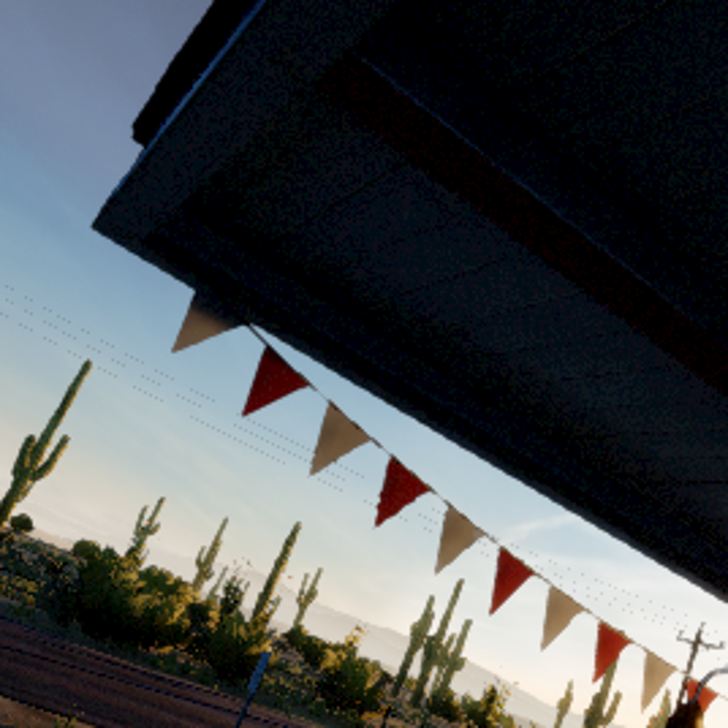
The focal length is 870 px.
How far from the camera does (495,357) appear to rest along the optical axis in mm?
4877

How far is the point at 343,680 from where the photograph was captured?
90.3ft

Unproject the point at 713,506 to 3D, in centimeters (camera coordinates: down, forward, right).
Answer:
(96, 565, 237)

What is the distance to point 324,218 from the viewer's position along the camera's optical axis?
13.8 feet

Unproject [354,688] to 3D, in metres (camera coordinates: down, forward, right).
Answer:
(10.48, 27.95, -0.18)

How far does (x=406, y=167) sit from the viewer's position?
347 cm

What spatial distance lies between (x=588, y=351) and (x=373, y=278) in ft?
3.87

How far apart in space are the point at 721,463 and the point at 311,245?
2653 mm

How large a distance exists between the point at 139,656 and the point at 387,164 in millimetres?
22291

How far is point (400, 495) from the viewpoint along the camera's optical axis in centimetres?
519

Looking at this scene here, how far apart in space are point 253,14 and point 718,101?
4.51ft

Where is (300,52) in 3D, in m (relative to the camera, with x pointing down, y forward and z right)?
(-0.91, 2.58, -0.17)

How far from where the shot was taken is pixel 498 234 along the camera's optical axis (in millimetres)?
3641

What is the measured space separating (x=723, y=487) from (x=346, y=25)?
4037 mm

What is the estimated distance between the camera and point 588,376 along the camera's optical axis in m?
4.57

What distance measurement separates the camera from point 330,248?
14.7 ft

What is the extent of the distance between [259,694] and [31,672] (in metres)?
12.3

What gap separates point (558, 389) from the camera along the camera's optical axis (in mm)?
4925
